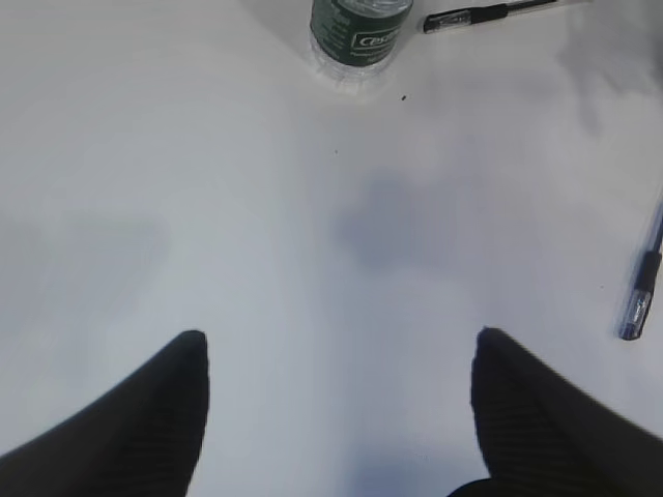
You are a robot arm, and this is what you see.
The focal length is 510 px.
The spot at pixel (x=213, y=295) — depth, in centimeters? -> about 32.9 centimeters
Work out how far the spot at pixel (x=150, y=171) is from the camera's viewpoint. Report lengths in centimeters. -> about 34.1 centimeters
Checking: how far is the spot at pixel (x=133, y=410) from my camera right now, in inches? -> about 3.3 inches
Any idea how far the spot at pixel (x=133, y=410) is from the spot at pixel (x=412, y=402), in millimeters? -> about 274 millimeters
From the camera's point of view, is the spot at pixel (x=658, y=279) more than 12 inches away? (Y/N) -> Y
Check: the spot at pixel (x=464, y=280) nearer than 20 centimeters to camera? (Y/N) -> N
